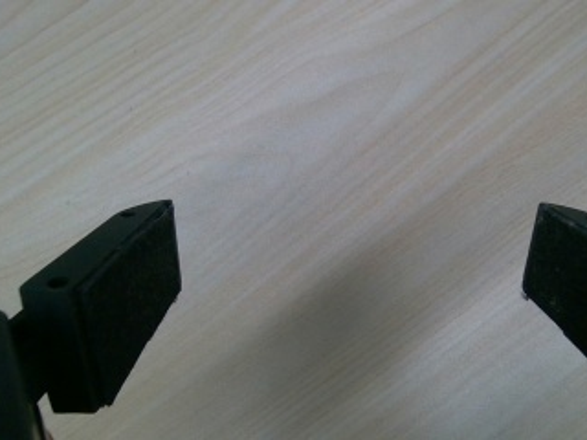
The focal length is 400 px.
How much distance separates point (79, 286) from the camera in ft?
0.217

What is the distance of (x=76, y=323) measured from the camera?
6.5cm

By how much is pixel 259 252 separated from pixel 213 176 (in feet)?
0.120

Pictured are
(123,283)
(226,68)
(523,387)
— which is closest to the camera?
(123,283)

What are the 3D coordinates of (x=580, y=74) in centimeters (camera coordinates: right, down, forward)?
(11.9, -6.1, 15.5)

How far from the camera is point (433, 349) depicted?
0.144 m

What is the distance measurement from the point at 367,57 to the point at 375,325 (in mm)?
111

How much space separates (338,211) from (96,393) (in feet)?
0.348

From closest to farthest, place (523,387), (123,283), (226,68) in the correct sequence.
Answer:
(123,283), (523,387), (226,68)

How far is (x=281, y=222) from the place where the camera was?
15.9cm

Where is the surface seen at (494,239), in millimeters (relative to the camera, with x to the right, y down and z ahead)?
(78, 7, 148)

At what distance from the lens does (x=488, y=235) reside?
5.84 inches

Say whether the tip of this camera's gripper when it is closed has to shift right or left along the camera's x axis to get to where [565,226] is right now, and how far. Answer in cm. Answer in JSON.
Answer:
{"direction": "right", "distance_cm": 4.0}

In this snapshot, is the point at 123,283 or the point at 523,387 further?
the point at 523,387

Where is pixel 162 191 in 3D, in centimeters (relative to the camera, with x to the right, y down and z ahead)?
(-5.3, -1.2, 16.7)

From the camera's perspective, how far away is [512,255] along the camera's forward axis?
0.479 ft

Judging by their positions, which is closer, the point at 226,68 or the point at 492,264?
the point at 492,264

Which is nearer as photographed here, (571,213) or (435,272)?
(571,213)

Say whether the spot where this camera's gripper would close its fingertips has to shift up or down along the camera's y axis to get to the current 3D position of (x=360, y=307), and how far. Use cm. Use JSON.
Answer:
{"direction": "down", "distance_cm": 3.1}

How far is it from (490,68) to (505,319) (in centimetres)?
10.3

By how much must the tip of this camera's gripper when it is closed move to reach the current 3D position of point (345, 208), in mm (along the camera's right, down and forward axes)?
(2, -7, 47)

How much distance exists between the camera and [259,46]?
6.85 inches

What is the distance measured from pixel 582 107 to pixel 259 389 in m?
0.170

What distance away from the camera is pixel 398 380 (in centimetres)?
14.3

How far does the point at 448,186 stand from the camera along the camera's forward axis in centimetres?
15.4

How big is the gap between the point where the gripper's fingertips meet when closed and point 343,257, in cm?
4.5

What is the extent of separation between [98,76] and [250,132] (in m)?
0.074
